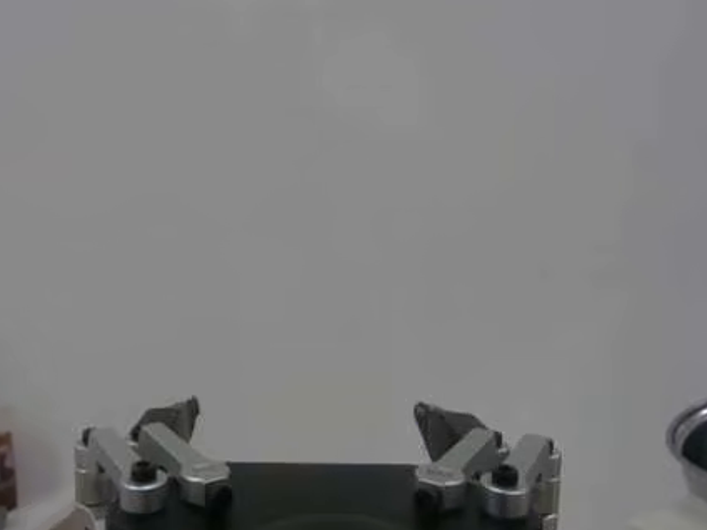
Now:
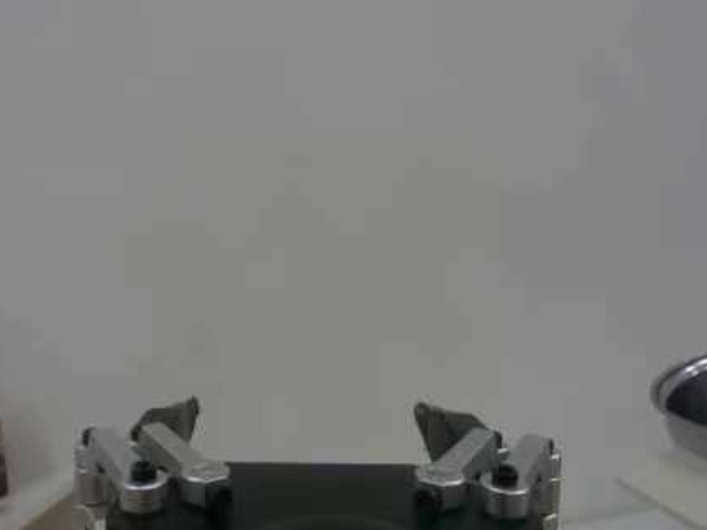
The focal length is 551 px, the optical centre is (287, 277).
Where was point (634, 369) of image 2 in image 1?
[647, 401]
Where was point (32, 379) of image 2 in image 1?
[44, 392]
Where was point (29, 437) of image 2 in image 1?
[39, 450]
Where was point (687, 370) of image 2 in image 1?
[704, 413]
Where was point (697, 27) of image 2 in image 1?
out of view
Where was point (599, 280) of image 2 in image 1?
[613, 311]
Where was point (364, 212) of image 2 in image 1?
[378, 236]
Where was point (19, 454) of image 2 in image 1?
[29, 467]
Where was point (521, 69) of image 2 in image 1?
[538, 98]
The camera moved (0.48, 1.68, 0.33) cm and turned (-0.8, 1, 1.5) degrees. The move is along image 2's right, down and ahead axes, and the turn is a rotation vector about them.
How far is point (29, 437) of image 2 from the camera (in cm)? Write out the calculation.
Same point in image 1: (39, 450)
Lens distortion: small
With the camera's turn undone = (39, 450) rotated by (0.8, -1, -1.5) degrees = (33, 449)
Parallax in y = 449 − 437 = 12 px
Pixels from centre = 449 − 277 = 172 px
Depth = (focal length × move down − pixels from centre × move ahead) ÷ parallax = (551 × 1.68 − 172 × 0.33) ÷ 12 = (925.68 − 56.76) ÷ 12 = 868.92 ÷ 12 = 72.4 cm
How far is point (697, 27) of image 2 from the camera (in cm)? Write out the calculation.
Same point in image 1: out of view, so can't triangulate
Depth ≈ 62.3 cm
